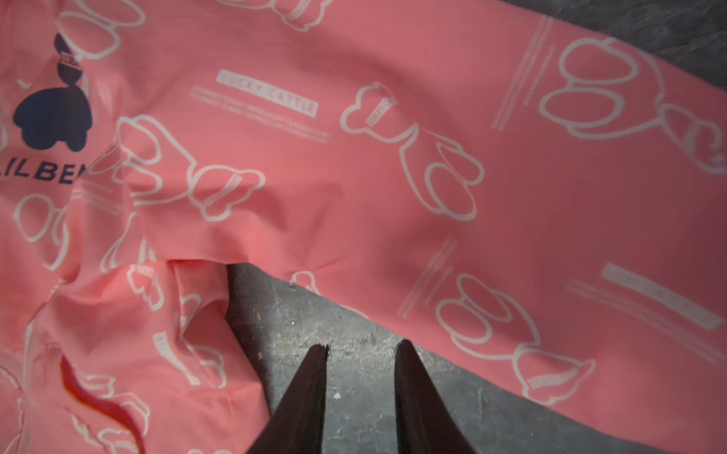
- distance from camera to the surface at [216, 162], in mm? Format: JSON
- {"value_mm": 117}
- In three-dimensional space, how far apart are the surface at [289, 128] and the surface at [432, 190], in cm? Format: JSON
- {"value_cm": 7.0}
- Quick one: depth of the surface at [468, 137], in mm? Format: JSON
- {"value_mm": 114}
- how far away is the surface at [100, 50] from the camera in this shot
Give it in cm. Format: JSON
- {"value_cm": 11.6}
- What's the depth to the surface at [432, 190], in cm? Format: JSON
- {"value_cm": 11.6}
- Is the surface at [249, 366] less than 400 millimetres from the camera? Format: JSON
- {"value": true}
